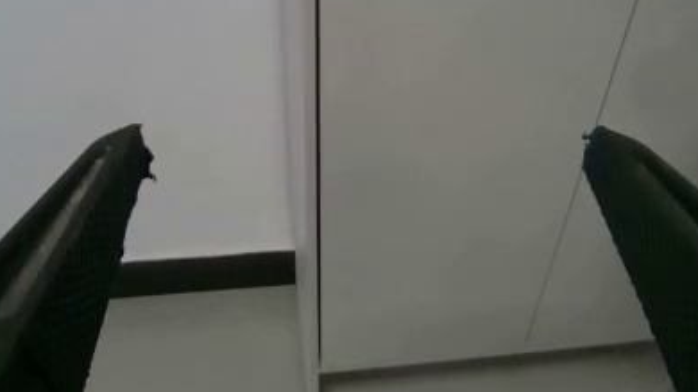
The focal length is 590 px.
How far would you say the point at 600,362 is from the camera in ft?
2.99

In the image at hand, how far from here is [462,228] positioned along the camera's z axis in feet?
2.01

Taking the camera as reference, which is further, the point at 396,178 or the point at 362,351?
the point at 362,351

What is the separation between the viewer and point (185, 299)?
0.95m

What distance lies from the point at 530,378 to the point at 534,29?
1.922 ft

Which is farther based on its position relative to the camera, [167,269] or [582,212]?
[167,269]

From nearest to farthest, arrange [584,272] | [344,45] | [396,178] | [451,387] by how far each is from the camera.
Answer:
[344,45] → [396,178] → [584,272] → [451,387]

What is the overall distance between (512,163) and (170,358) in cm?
60.3

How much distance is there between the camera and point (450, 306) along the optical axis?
691 millimetres

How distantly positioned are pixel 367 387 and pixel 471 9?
584 millimetres

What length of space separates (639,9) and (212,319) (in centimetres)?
73.5

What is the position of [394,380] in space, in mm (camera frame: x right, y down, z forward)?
(65, 268, 863)

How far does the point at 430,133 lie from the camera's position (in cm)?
52.7

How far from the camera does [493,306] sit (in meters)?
0.71

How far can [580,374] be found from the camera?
2.942 ft

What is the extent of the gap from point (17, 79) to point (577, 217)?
70.1 cm

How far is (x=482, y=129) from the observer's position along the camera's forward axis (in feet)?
1.76

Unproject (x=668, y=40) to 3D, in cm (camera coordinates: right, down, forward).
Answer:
(27.9, -13.6, 51.0)

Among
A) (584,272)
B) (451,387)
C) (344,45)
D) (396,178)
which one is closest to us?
(344,45)

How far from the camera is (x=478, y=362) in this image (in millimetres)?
887

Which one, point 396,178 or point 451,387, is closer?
point 396,178

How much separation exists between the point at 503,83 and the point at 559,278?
292 mm

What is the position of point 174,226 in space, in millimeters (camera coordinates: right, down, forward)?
(-275, 47, 900)
